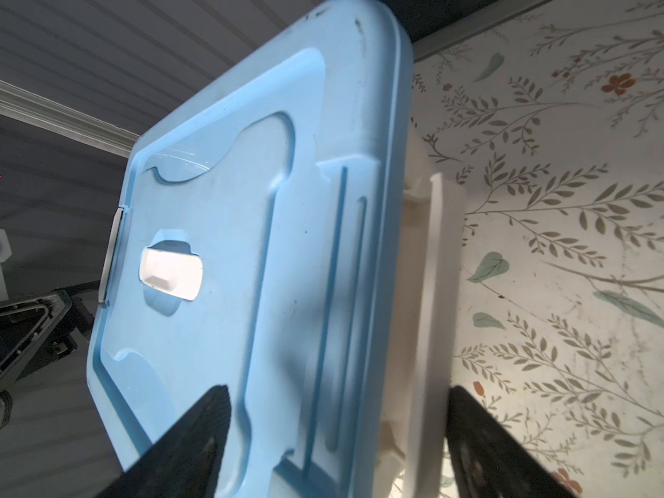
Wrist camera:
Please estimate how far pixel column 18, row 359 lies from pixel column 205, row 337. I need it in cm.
23.1 centimeters

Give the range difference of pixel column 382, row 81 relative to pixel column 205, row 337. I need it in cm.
-5.1 centimeters

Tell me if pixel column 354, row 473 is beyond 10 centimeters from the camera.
no

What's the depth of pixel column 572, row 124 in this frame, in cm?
19.8 centimeters

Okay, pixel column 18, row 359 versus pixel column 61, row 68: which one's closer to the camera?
pixel column 18, row 359

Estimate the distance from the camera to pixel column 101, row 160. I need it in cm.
65.2 centimeters

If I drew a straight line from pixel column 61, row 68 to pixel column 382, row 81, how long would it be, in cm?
62.9 centimeters

